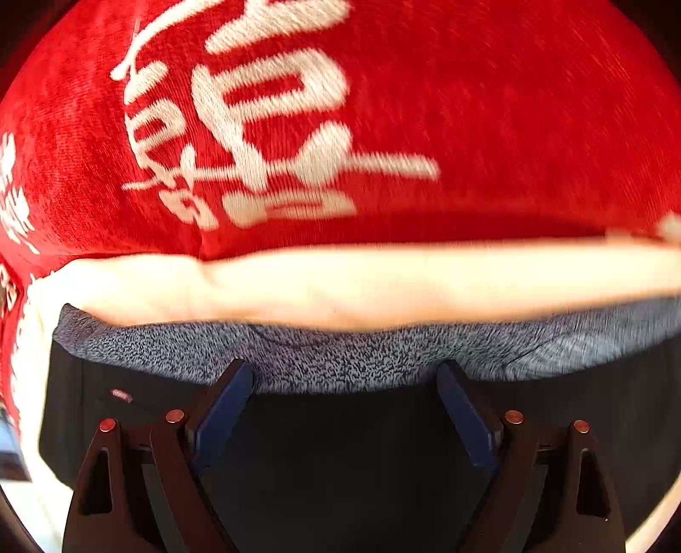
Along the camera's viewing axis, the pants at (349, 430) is twelve centimetres out.
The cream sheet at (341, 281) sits thirteen centimetres from the camera.
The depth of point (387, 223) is eleven centimetres.
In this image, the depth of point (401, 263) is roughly twelve centimetres.
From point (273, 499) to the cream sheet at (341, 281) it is twelve centimetres.
